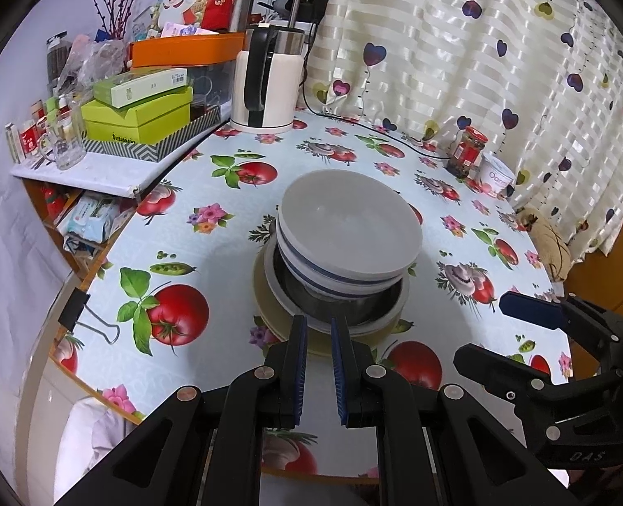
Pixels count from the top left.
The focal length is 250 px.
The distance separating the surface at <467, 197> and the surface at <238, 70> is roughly 56 cm.
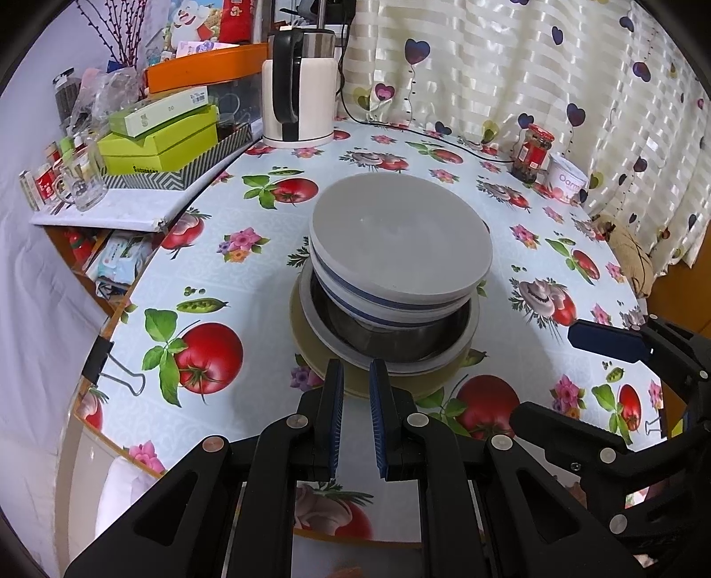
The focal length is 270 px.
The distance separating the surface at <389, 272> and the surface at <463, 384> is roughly 14 cm.
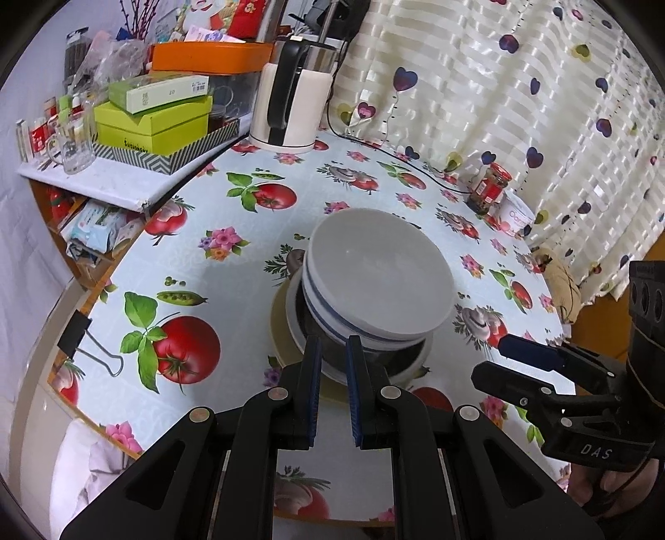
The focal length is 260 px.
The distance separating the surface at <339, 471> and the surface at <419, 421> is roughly 16 cm.
